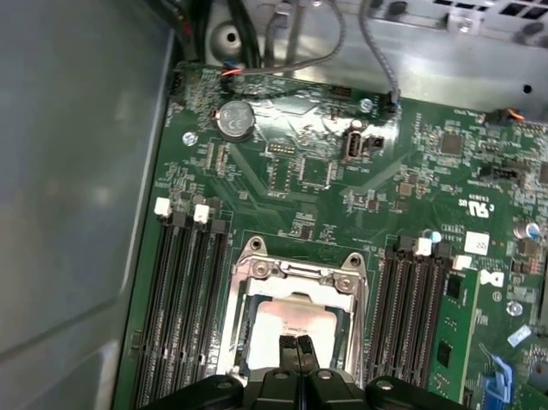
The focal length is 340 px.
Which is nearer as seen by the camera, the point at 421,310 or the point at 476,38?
the point at 421,310

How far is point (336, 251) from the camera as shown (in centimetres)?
19.0

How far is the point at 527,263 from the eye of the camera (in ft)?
0.623

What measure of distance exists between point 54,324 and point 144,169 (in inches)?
3.46

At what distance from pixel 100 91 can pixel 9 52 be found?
0.044 meters

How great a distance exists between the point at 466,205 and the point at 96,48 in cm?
19.4

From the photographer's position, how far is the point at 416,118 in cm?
19.5

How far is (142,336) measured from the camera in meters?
0.184

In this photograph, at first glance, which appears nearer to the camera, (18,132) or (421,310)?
(18,132)

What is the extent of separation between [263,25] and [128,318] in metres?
0.193

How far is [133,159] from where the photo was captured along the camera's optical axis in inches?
6.63

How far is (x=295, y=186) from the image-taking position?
0.192 m

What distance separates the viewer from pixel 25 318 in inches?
4.19

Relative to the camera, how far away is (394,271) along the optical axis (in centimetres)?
18.5

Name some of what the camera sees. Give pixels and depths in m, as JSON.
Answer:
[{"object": "cpu cover", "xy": [295, 276], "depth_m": 0.184}]

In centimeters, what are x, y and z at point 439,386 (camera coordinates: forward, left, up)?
(17.2, -8.4, -9.2)

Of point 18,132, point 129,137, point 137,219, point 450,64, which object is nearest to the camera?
point 18,132

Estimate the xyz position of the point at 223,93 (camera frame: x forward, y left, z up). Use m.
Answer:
(0.194, 0.029, 0.063)
